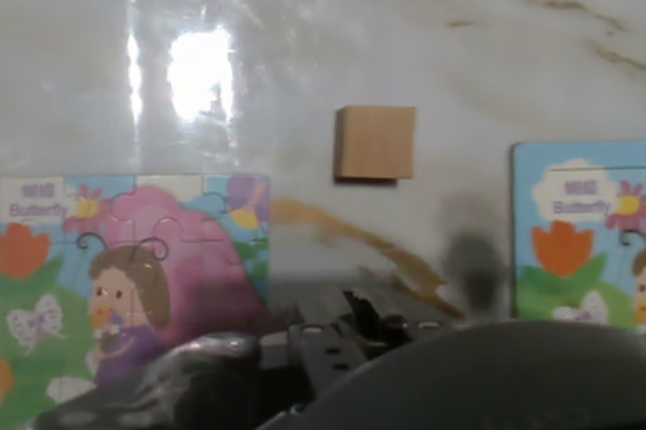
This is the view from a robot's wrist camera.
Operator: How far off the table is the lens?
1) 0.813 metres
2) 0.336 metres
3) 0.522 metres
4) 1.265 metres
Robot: 2)
